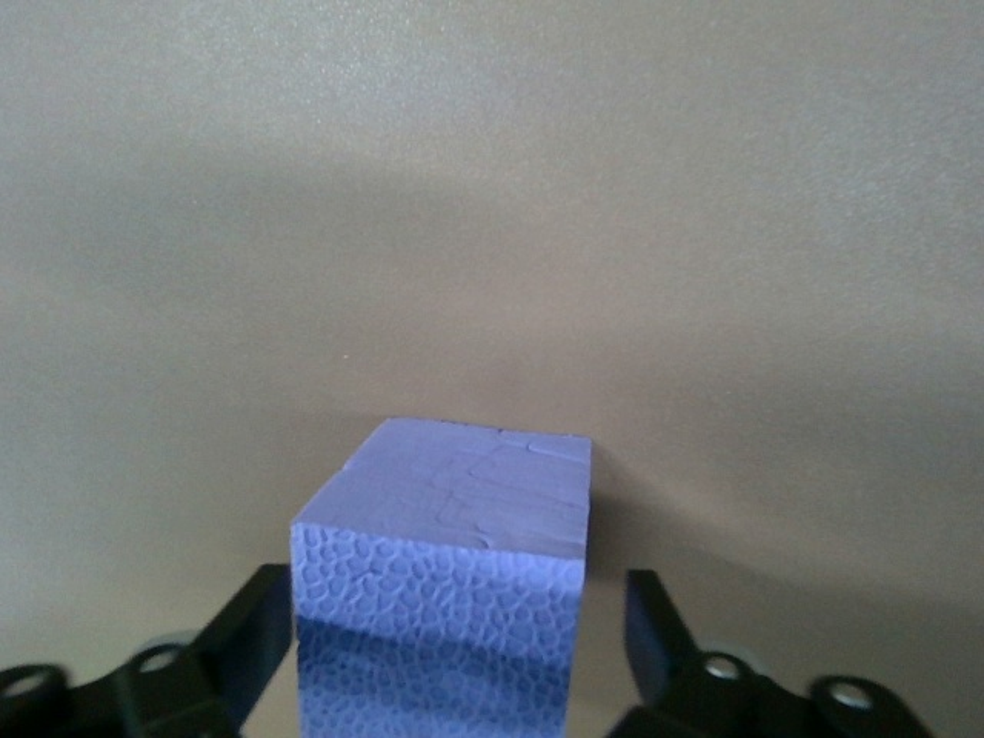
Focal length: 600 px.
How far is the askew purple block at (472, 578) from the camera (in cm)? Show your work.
Actual span ≈ 5.8 cm
Opposite edges: (294, 578), (583, 578)
Apparent span = 583 − 294 = 289 px
Distance from the camera = focal length × actual span ÷ apparent span = 600 × 5.8 ÷ 289 = 12.0 cm
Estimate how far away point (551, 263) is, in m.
0.158
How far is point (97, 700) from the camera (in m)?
0.102
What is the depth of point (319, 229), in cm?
16.5
